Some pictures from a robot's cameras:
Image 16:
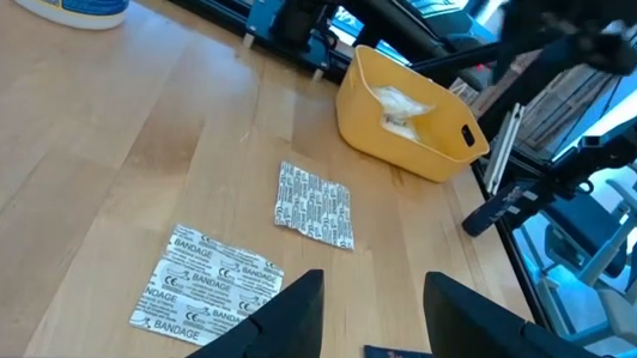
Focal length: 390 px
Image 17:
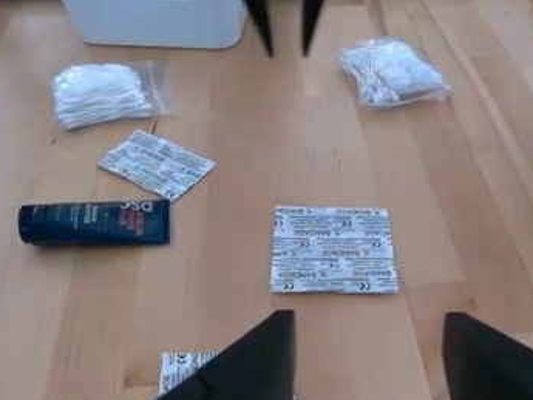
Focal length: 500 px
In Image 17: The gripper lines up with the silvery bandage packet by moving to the left.
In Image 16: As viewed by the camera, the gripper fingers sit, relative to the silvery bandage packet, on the right.
